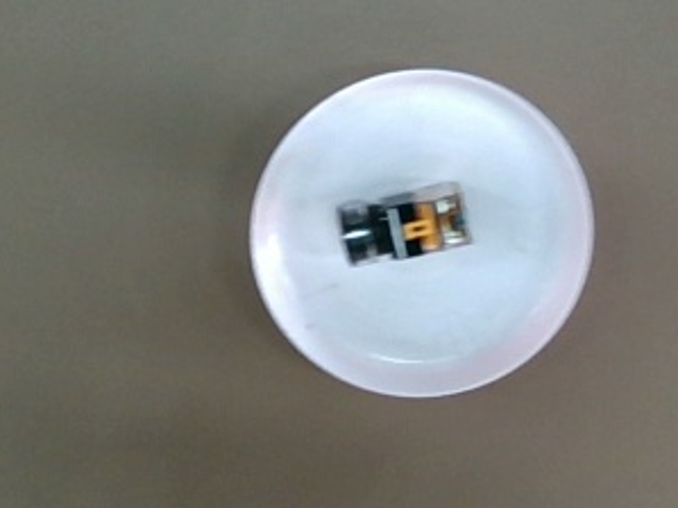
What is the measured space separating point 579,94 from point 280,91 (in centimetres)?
16.1

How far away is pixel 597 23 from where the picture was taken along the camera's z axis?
45.7 centimetres

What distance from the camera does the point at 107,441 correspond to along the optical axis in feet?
1.751

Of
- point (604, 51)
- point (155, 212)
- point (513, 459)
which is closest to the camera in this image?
point (604, 51)

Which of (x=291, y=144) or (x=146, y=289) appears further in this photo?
(x=146, y=289)

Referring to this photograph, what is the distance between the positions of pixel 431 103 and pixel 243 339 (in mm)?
172

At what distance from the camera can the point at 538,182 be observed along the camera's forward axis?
1.563 feet

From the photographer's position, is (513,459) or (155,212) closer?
(155,212)

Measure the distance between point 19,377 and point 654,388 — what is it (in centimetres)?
37.3

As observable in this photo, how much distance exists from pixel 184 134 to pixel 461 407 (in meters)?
0.223

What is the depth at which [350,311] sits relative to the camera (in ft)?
1.649

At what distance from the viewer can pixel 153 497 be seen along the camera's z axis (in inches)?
21.40

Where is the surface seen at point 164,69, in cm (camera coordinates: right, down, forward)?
(-8.9, -9.6, 47.2)

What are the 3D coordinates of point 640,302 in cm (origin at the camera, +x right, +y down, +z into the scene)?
(17.7, 2.9, 50.0)

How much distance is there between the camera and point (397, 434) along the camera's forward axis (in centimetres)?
52.8

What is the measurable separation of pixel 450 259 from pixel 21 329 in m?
0.245

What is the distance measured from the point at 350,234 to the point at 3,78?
0.196 meters

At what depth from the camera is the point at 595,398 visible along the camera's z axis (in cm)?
51.8

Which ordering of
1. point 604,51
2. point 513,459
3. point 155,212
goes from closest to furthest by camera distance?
1. point 604,51
2. point 155,212
3. point 513,459

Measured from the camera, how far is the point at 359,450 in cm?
53.2

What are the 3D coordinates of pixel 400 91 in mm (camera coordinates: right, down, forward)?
(33, -85, 465)

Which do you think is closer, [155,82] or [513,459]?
[155,82]

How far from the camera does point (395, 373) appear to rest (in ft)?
1.660
